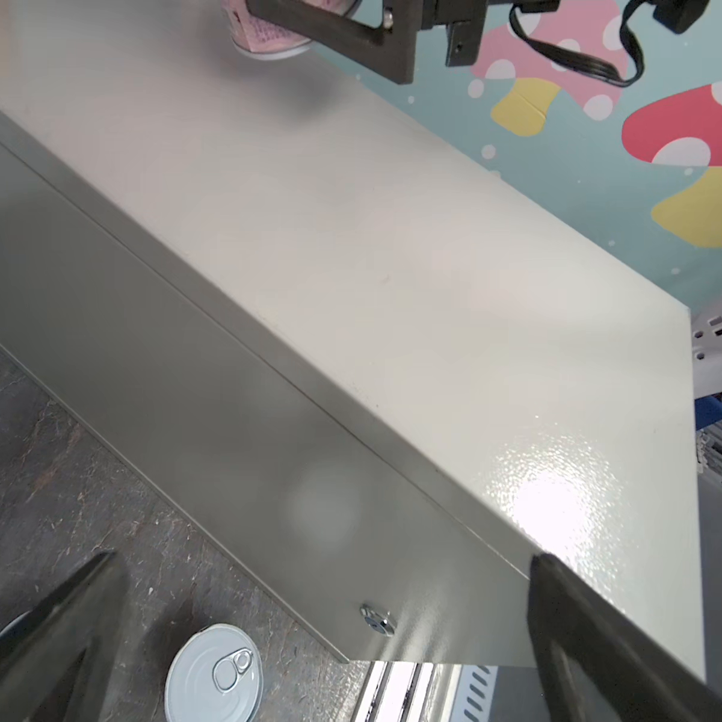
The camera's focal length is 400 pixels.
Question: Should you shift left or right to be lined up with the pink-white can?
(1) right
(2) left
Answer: 2

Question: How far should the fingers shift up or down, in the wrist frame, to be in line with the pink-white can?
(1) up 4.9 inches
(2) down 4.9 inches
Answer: 1

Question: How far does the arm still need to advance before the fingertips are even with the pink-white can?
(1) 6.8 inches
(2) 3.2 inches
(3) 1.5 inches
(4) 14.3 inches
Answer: 1

